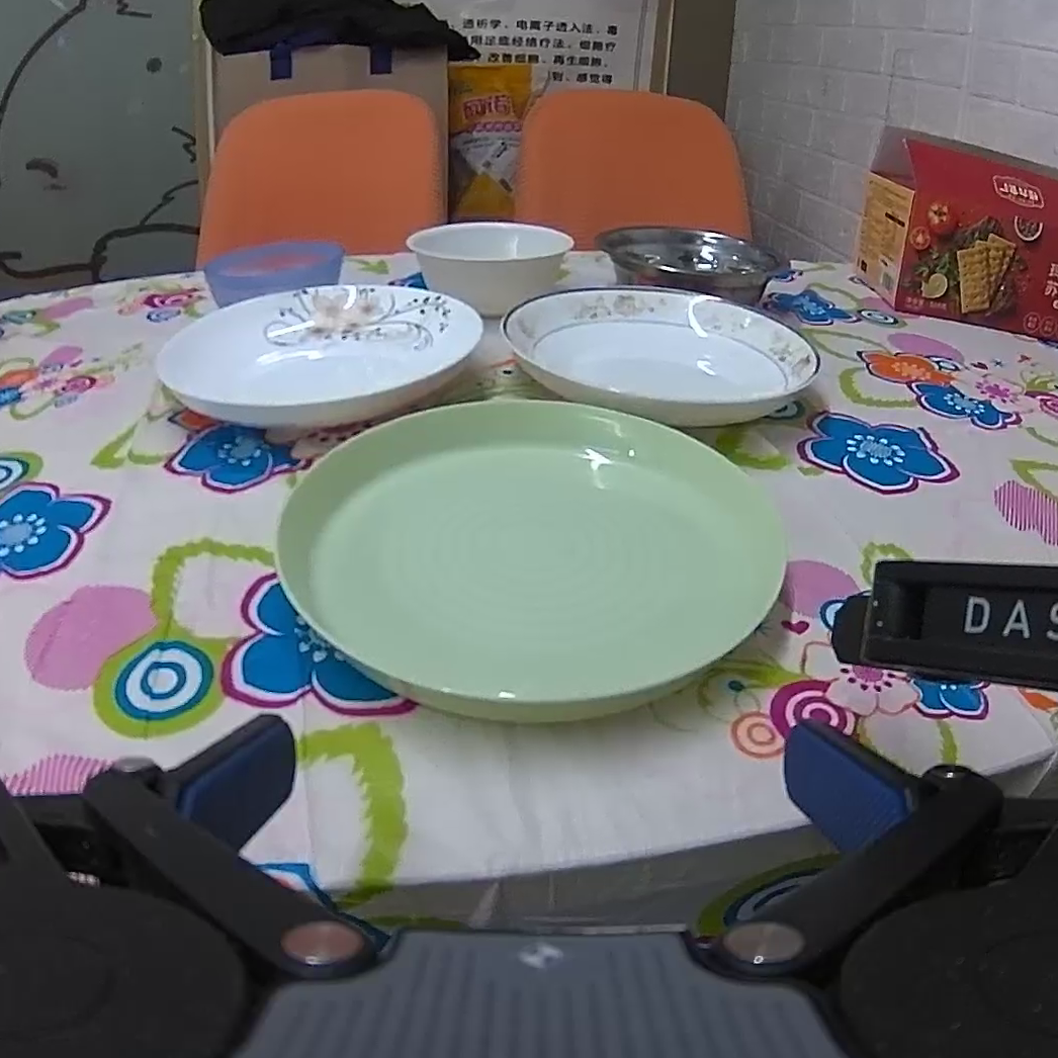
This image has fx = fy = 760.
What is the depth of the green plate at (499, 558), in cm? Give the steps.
Real span ~ 17.7 cm
Edges: (278, 549), (783, 573)
Span in the image = sqrt((783 - 278)**2 + (573 - 549)**2) = 506 px
Distance = focal length * real span / span in the image = 760 * 17.7 / 506 = 26.6 cm
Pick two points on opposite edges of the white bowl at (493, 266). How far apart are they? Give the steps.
Real span ~ 9.4 cm
Edges: (420, 267), (559, 272)
Span in the image = sqrt((559 - 420)**2 + (272 - 267)**2) = 139 px
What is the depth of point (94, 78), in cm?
117.1
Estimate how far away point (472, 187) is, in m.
1.321
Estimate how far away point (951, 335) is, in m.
0.562
